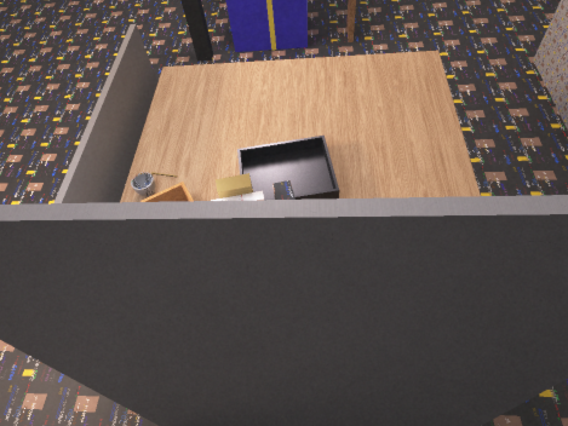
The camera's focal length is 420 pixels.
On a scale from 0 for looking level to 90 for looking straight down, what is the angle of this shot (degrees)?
55

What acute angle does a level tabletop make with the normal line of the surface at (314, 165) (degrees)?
90

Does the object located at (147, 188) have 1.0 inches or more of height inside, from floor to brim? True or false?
true

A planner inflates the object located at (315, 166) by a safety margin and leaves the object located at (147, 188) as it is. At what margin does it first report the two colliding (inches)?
9.4

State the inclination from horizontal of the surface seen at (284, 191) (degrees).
0

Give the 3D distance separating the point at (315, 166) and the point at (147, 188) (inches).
18.2

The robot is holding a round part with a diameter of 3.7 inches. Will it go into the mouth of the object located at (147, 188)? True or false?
false

